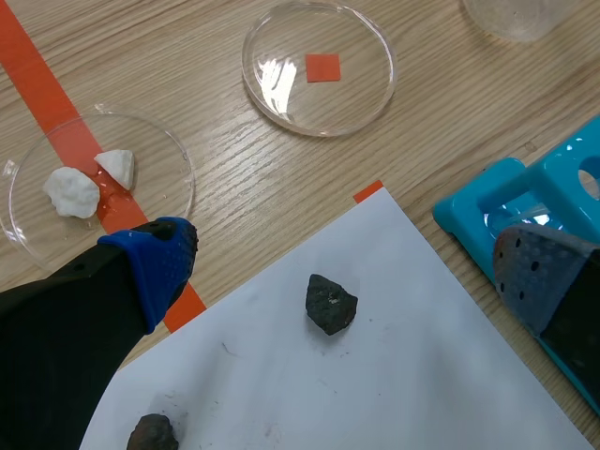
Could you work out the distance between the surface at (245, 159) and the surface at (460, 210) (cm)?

11.8 cm

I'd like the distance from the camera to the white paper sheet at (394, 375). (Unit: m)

0.181 m

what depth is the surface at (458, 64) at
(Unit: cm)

23.5 cm

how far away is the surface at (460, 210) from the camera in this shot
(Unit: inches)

7.6 in

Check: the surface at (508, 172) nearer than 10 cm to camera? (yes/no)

no

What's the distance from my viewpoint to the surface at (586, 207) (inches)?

5.2 in

